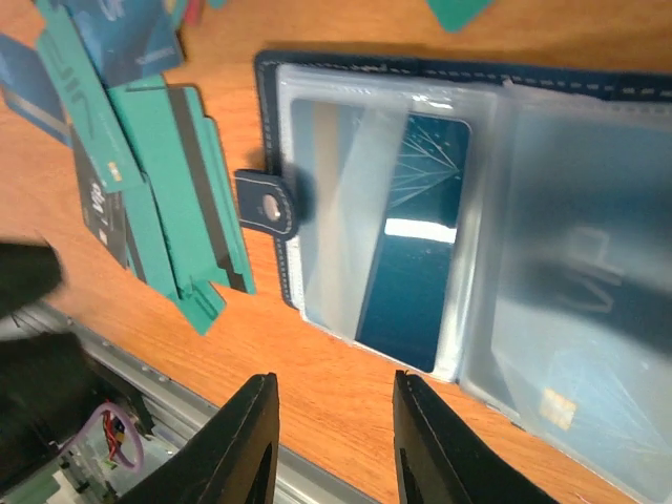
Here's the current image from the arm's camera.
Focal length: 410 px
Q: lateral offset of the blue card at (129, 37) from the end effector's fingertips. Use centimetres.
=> left: 8.5 cm
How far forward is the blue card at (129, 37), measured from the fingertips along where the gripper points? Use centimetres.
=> 11.7 cm
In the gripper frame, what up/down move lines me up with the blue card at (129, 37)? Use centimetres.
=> up: 7.7 cm
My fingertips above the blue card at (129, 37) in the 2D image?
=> no
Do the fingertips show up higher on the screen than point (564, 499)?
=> yes
